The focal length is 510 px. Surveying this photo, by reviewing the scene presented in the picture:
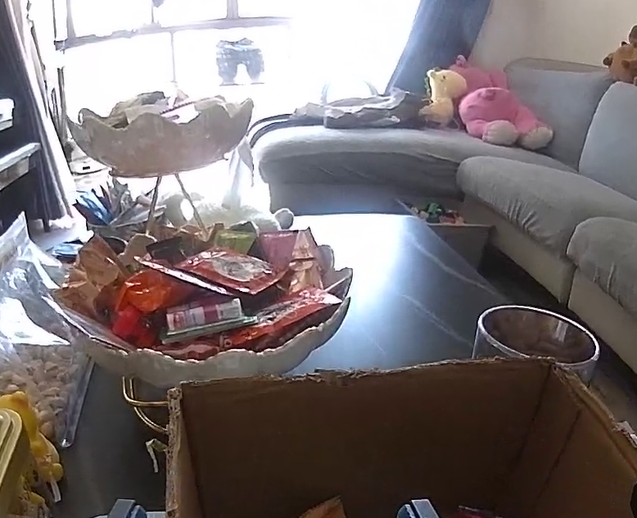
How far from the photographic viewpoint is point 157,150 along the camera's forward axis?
44.7cm

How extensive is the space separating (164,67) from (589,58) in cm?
308.8

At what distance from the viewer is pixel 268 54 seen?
12.914 ft

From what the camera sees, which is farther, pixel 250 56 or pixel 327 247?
pixel 250 56

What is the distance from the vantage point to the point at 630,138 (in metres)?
1.65

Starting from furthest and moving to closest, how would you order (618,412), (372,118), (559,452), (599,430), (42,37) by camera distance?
(42,37), (372,118), (618,412), (559,452), (599,430)

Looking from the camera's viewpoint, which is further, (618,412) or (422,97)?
(422,97)

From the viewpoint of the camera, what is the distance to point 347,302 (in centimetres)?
43.2

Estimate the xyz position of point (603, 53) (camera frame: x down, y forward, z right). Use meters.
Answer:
(-1.080, 2.041, 1.372)

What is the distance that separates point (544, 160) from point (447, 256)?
4.722 feet

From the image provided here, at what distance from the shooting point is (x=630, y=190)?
1.61 m

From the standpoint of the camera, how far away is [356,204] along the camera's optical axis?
1897 millimetres

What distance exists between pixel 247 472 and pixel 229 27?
162.80 inches

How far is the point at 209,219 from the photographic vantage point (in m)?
0.61

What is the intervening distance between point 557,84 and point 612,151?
585 mm

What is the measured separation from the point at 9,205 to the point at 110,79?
86.30 inches

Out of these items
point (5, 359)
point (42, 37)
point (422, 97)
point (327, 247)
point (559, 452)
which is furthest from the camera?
point (42, 37)

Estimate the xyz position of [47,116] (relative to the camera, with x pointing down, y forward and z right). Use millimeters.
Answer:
(-803, 2258, -1335)

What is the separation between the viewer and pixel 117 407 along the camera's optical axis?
18.09 inches

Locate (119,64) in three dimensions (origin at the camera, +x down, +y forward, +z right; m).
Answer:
(-1.672, 3.696, -1.544)

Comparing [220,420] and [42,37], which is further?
[42,37]

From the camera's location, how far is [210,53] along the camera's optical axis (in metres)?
3.87

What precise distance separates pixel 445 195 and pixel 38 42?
3234mm
